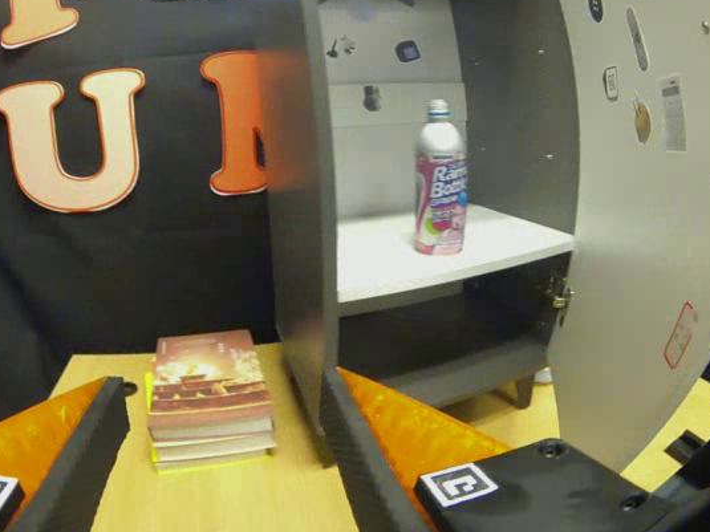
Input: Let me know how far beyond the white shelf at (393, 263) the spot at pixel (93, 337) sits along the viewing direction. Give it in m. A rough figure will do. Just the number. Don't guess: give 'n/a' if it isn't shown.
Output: 0.34
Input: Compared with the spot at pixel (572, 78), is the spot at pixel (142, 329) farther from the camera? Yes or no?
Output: yes
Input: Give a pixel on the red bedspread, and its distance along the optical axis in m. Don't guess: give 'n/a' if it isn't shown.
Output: n/a
